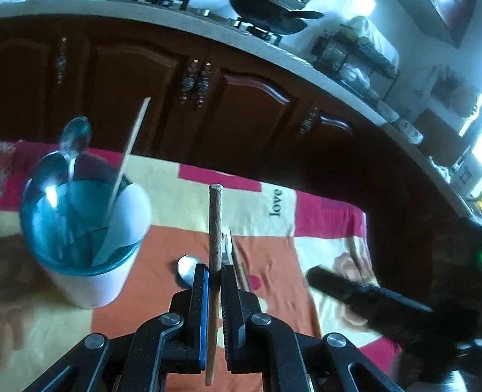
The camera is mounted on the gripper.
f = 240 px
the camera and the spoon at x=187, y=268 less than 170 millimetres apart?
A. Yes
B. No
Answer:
B
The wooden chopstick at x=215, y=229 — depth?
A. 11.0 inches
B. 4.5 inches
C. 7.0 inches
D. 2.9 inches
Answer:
B
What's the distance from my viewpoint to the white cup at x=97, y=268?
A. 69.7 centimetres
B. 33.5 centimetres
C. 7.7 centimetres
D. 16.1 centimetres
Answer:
D
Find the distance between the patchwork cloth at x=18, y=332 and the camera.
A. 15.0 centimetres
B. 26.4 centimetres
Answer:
A
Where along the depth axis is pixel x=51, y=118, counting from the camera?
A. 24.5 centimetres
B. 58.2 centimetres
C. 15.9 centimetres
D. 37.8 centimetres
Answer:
B
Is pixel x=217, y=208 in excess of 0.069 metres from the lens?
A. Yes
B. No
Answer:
A
